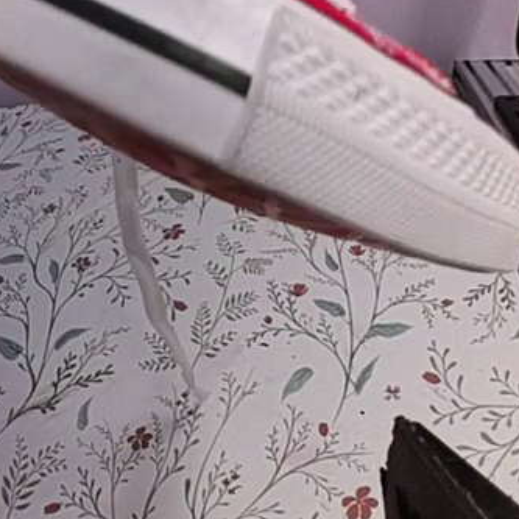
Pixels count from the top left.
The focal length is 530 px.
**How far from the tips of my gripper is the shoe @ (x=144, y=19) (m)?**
0.079

